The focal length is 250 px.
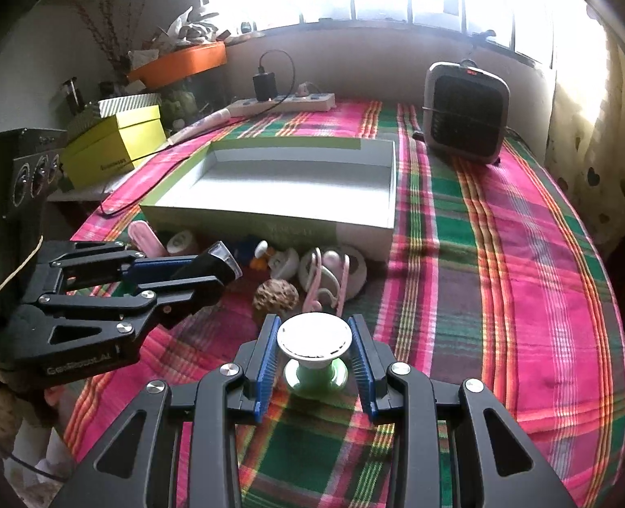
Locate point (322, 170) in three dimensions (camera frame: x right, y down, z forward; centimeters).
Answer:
(1.2, -9.5, 27.4)

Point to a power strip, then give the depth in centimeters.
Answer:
(289, 104), 46.3 centimeters

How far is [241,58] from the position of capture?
0.534m

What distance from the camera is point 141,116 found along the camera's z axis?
382 millimetres

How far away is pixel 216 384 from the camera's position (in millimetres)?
69

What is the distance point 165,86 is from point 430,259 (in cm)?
70.9

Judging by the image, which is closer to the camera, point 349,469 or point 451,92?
point 349,469

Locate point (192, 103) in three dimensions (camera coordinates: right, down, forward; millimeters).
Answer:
(-313, -398, 516)

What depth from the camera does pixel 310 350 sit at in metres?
0.099

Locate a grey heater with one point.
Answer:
(466, 112)

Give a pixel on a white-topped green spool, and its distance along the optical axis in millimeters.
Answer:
[314,344], 101 millimeters

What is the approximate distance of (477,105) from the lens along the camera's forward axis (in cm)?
22.1

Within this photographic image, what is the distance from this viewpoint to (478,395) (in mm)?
57

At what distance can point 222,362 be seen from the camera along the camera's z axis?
140mm

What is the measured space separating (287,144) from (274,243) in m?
0.153

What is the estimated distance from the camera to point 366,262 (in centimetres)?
18.3

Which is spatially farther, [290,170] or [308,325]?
[290,170]

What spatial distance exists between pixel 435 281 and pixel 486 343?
0.061 metres

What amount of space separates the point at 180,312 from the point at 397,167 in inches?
10.69

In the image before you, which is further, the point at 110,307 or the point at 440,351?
the point at 440,351
